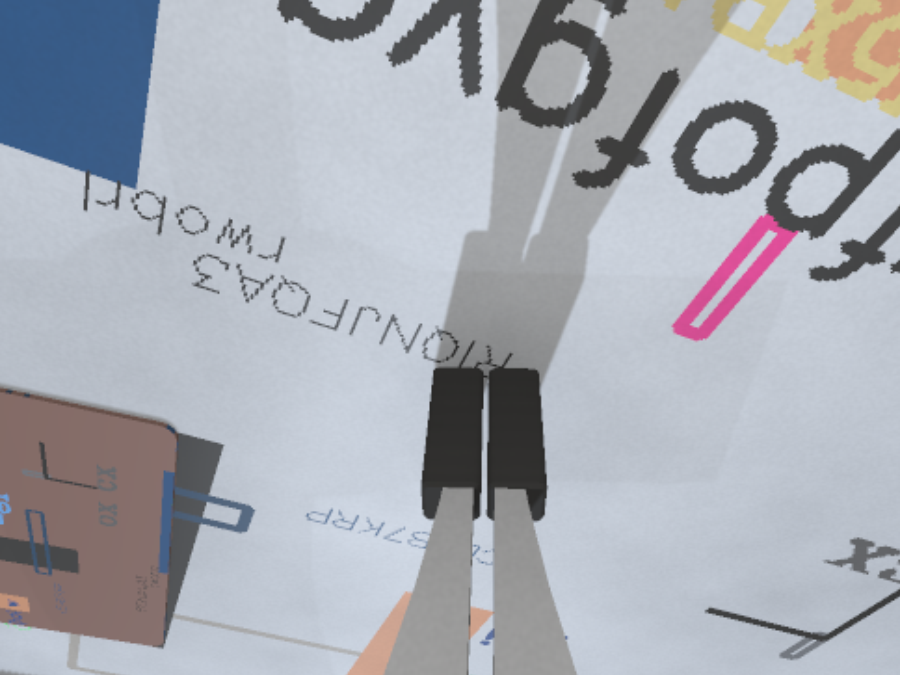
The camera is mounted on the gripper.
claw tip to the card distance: 9.3 cm
